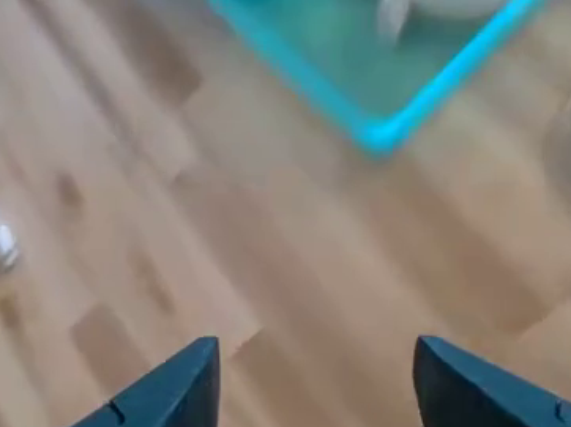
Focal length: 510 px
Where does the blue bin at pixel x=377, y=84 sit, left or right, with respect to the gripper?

right

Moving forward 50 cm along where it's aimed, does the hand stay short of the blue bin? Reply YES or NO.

NO

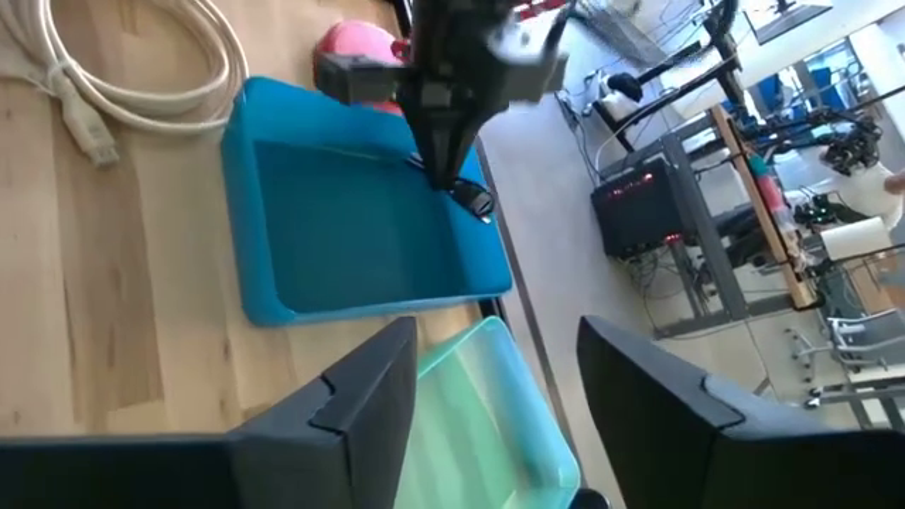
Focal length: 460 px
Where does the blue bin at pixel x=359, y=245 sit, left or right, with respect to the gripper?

left

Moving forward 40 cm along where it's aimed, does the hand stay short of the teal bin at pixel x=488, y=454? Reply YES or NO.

NO

